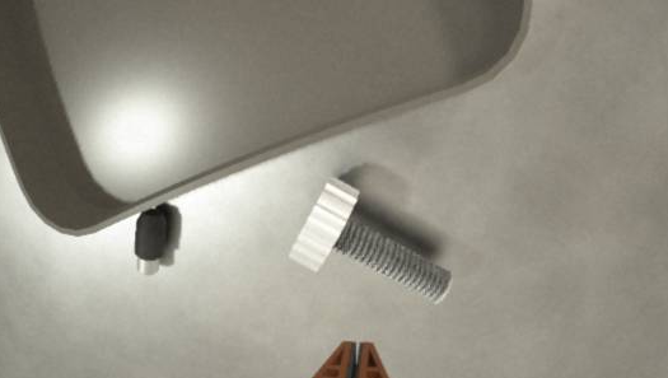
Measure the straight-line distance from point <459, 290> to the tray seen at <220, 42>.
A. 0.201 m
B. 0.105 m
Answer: A
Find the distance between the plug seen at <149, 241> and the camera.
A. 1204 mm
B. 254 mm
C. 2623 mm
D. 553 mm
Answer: B
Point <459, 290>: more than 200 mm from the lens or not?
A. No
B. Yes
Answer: B
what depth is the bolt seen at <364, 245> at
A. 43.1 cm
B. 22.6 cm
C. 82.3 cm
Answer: B
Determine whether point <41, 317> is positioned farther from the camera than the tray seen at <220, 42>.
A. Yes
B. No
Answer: A
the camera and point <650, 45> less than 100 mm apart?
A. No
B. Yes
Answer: A
